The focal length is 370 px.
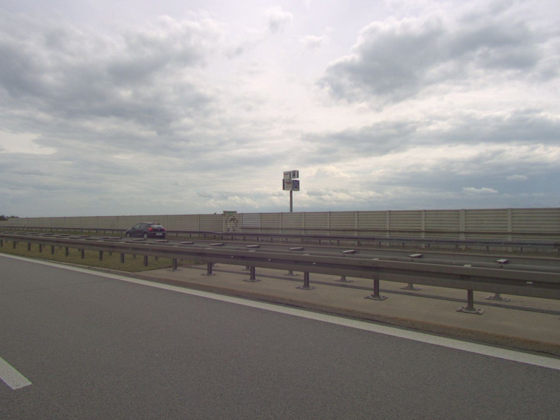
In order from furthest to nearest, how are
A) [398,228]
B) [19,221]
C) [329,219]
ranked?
[19,221], [329,219], [398,228]

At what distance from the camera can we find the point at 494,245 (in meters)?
18.3

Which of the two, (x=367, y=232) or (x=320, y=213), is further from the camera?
(x=320, y=213)

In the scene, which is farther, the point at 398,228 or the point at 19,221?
the point at 19,221

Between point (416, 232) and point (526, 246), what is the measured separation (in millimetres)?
5270

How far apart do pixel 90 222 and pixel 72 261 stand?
1557 inches

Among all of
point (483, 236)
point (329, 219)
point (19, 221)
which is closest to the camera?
point (483, 236)

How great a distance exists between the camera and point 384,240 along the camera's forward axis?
21447 millimetres

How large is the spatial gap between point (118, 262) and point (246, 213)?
60.4ft

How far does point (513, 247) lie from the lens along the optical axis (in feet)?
62.3

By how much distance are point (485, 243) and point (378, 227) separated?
5859 millimetres

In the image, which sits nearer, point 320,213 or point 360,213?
point 360,213

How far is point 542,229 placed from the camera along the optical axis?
18.3 meters

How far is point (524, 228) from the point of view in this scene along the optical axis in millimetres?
18739

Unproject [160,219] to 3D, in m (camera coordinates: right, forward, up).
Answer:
(-12.45, 37.21, -0.97)

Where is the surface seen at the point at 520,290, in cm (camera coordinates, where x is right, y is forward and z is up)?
(289, 471, -95)

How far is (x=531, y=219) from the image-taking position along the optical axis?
18588mm

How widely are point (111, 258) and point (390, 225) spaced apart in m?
16.0

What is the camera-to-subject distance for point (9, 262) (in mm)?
11913

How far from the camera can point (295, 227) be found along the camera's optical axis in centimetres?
2651

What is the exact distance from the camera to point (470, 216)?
65.9 feet

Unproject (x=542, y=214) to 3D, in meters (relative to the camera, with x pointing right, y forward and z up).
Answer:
(12.25, 18.33, -0.24)

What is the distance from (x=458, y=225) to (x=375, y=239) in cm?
426
